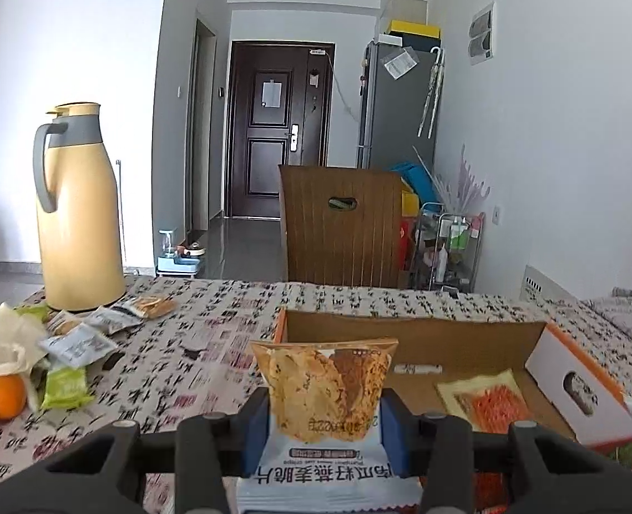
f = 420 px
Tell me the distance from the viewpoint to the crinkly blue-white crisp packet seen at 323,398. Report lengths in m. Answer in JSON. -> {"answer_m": 0.14}
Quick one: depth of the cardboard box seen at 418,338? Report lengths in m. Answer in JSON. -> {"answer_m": 0.45}
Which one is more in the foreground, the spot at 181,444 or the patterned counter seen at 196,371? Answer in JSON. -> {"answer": "spot at 181,444"}
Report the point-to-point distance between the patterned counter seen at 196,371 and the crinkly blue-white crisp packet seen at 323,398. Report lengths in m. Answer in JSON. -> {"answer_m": 0.33}
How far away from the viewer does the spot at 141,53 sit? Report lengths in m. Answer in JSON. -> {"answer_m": 2.32}
